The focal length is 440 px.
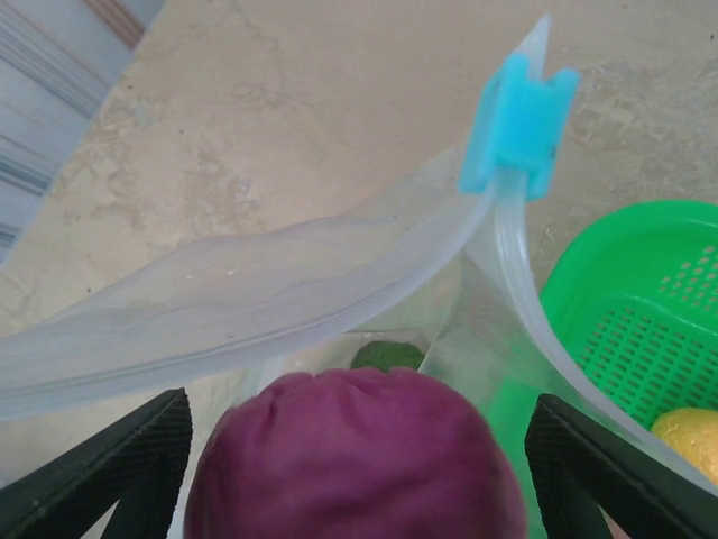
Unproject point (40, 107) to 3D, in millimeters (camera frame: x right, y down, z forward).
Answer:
(-367, -186, 510)

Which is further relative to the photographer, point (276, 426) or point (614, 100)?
point (614, 100)

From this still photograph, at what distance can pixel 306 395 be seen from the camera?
0.305ft

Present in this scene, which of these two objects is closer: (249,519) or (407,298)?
(249,519)

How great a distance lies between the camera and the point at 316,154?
16.51 inches

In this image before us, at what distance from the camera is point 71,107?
0.538 m

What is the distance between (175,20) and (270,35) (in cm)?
12.8

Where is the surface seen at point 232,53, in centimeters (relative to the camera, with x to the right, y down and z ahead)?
(-13.3, -22.9, 47.1)

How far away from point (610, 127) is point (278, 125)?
0.297m

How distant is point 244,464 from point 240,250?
1.123ft

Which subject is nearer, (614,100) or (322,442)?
(322,442)

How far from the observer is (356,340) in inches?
14.58

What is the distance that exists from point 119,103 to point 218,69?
124 mm

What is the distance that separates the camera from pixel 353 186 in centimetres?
40.2

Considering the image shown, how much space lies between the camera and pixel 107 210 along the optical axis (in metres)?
0.462

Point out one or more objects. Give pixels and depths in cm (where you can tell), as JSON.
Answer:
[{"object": "blue slider", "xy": [518, 125]}, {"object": "dark purple food", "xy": [353, 460], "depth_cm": 8.1}, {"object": "dark green food", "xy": [387, 355], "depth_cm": 35.9}]

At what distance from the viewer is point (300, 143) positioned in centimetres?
42.6

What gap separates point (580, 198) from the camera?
1.161ft
